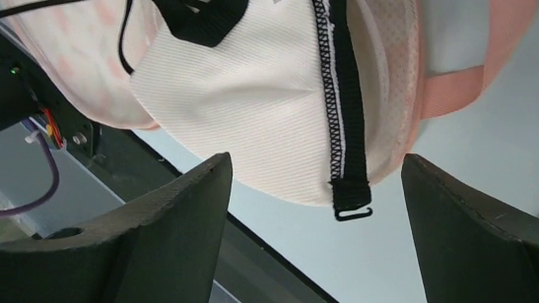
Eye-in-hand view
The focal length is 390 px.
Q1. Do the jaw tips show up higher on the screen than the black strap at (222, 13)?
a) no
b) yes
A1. a)

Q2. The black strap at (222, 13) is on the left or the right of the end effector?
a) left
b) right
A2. a)

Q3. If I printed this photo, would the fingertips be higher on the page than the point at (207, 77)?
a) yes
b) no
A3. b)

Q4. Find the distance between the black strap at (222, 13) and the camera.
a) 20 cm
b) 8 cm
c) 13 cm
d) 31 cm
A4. a)

